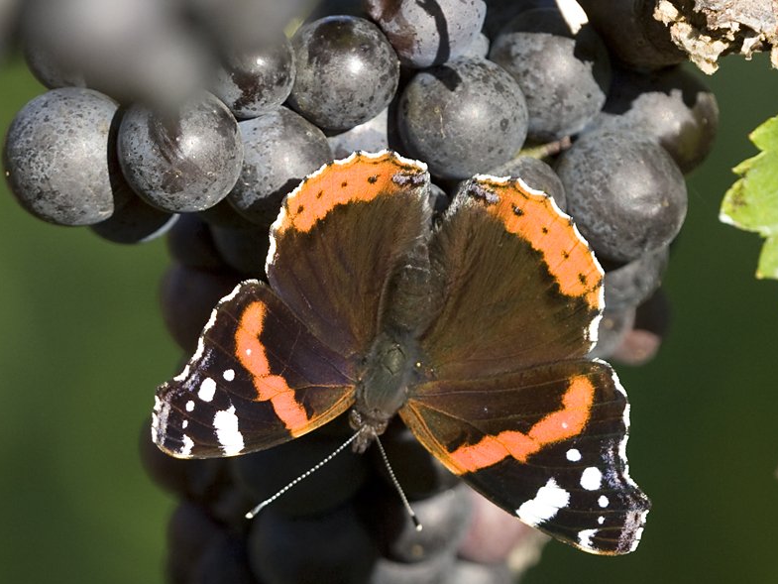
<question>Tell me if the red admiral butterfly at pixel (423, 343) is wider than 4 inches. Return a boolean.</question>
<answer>false</answer>
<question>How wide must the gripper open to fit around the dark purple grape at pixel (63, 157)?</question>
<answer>0.6 inches</answer>
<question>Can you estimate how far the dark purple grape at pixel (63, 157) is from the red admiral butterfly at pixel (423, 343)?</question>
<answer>2.1 inches</answer>
